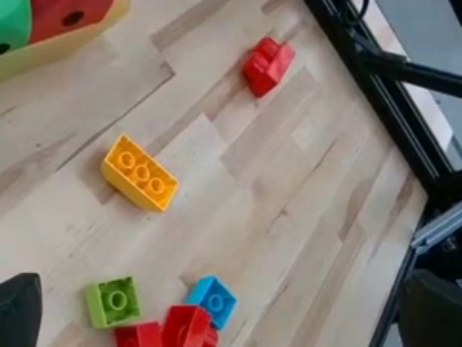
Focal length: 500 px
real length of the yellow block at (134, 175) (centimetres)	6.2
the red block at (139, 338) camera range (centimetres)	35.1
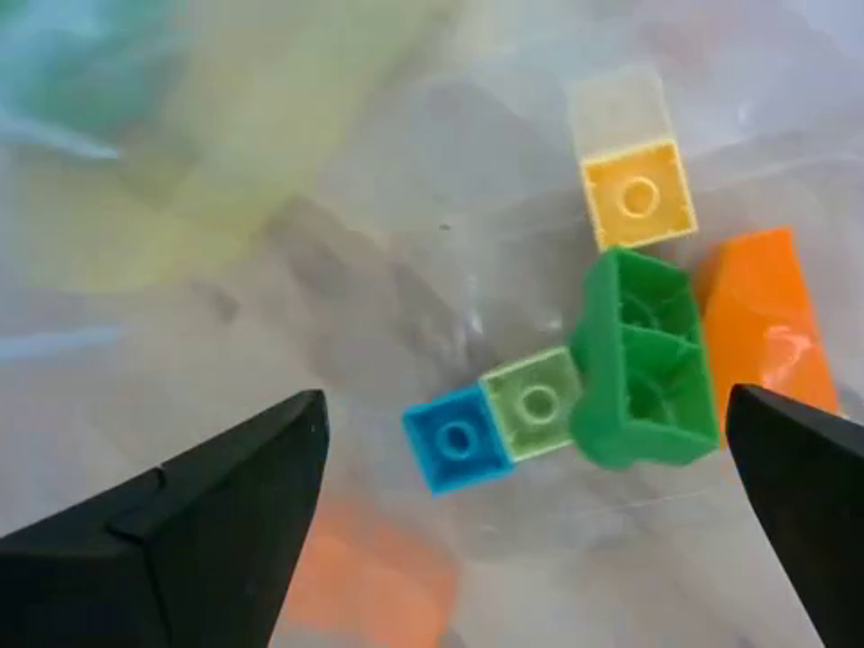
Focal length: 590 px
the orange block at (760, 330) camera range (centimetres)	17.9
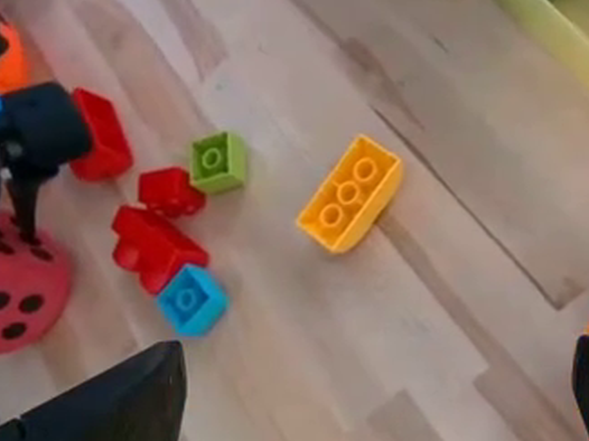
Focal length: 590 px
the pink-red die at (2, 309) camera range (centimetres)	39.5
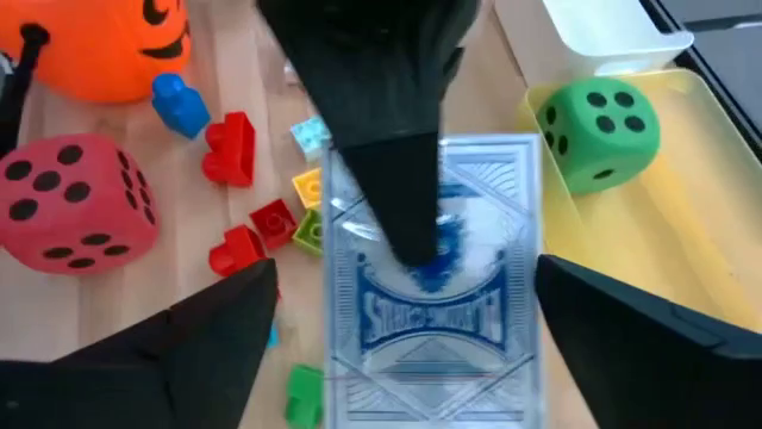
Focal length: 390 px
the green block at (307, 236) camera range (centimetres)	32.5
